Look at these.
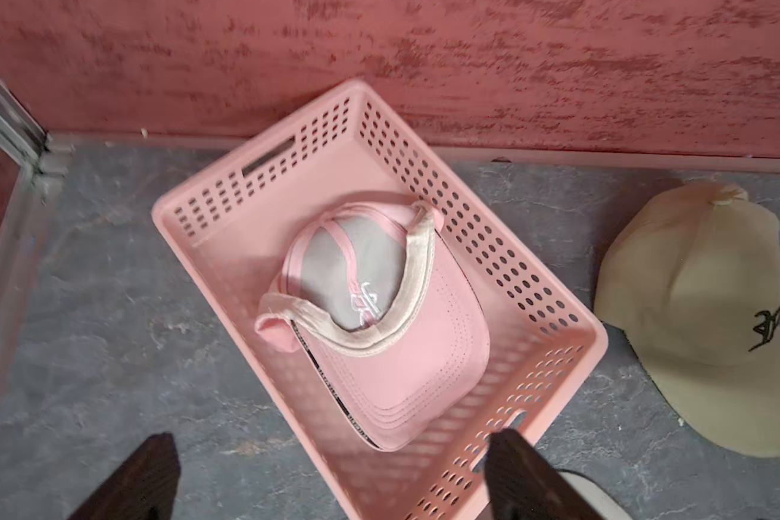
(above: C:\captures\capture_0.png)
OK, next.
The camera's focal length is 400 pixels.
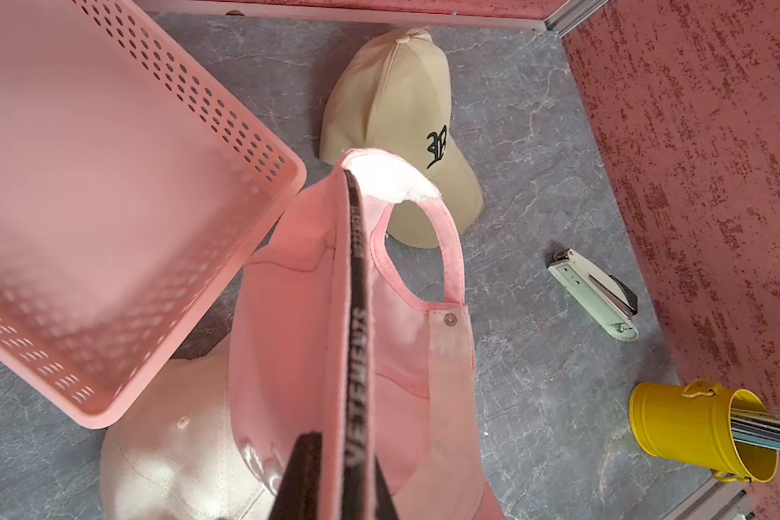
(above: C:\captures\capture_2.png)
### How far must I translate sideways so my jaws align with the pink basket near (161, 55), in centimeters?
15.8 cm to the left

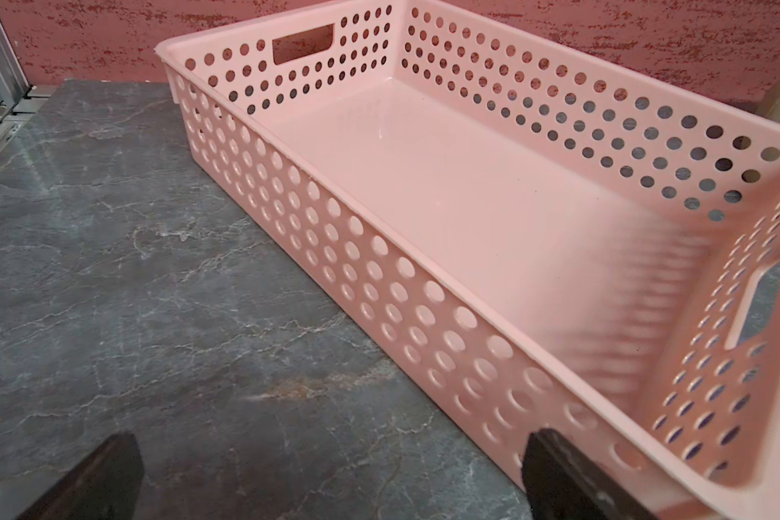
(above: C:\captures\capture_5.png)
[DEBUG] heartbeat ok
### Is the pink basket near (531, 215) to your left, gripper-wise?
no

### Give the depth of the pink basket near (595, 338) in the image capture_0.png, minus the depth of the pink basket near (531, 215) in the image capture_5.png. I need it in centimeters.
5.2 cm

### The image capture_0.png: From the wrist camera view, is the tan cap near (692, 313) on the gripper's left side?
no

